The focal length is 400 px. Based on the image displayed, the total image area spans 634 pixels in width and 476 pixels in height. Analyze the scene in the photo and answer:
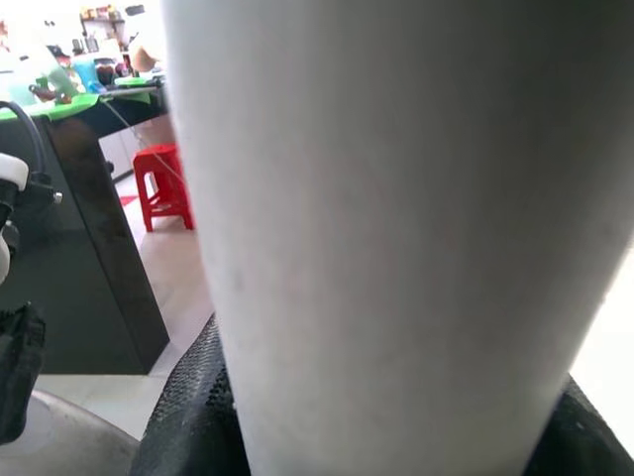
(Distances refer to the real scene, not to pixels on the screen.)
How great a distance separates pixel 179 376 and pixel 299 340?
0.083ft

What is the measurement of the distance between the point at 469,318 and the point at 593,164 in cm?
2.3

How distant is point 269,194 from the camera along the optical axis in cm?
5.0

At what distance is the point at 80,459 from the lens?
0.304m

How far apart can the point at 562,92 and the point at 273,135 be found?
32mm

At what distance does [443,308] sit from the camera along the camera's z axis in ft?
0.163

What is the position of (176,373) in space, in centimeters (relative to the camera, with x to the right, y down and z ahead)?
(-2.3, 2.4, 6.9)

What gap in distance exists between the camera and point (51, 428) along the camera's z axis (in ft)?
0.982

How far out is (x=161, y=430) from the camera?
61mm

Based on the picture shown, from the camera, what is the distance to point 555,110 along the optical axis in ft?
0.142

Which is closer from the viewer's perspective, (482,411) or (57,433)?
(482,411)

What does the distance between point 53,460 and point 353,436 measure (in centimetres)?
32.5

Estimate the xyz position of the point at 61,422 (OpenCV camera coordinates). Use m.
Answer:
(-0.189, 0.147, 0.310)

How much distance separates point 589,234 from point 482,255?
14mm

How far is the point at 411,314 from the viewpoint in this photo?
0.166ft

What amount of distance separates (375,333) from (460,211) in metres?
0.019

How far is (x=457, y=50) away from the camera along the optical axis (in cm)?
4.2

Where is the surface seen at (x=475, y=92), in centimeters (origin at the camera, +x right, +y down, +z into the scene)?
(1.8, -1.5, 4.3)

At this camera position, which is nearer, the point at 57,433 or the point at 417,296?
the point at 417,296

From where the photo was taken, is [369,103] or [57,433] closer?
[369,103]

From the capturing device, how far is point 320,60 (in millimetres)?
44
